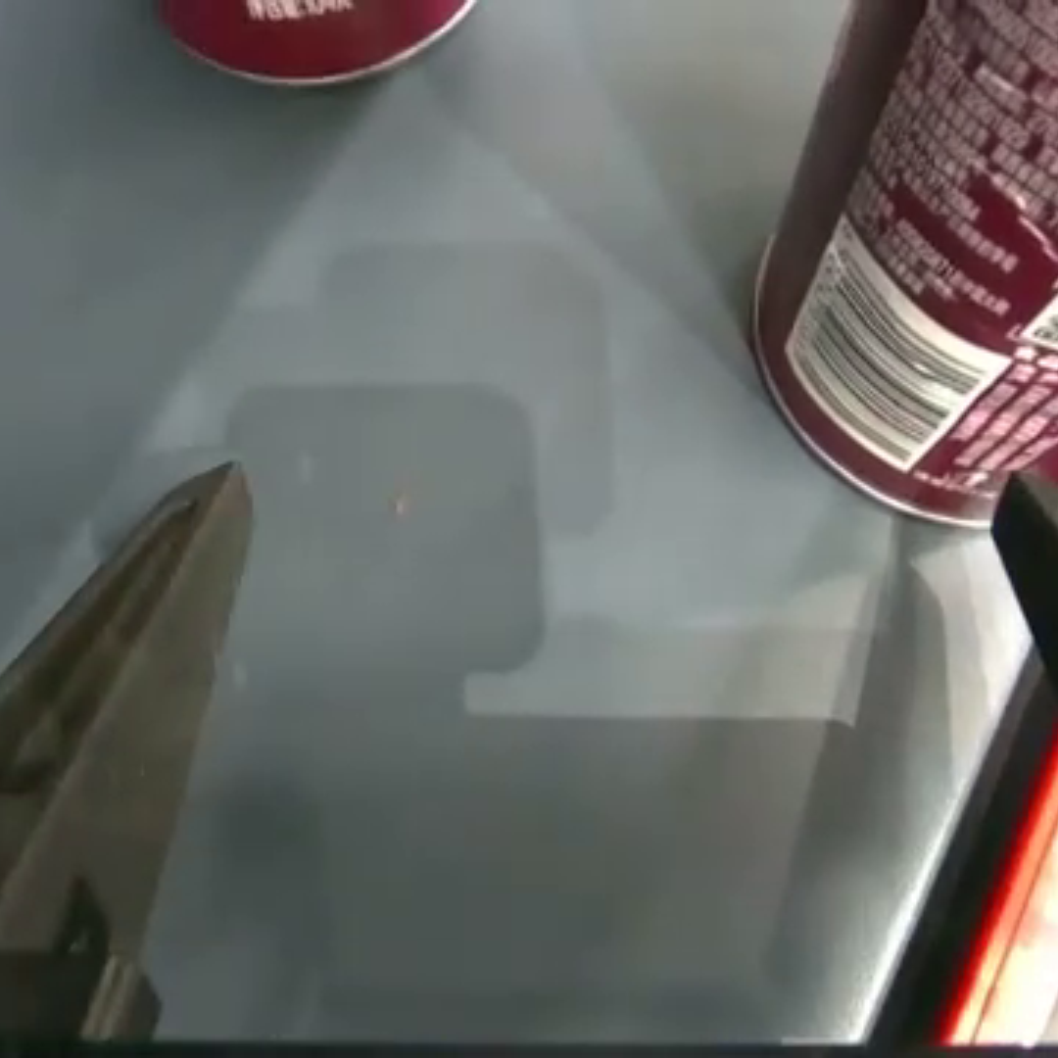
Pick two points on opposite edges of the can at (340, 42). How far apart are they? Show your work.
Actual size ≈ 4.6 cm
Edges: (180, 42), (433, 42)
Size in the image = 433 - 180 = 253 px
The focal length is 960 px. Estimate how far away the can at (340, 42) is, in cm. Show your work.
Depth = focal length · actual size / size in the image = 960 · 4.6 / 253 = 17.5 cm
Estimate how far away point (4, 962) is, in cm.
6.5
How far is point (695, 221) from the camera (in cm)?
16.1
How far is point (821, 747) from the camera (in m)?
0.134
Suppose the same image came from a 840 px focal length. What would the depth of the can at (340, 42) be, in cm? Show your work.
Depth = focal length · actual size / size in the image = 840 · 4.6 / 253 = 15.3 cm
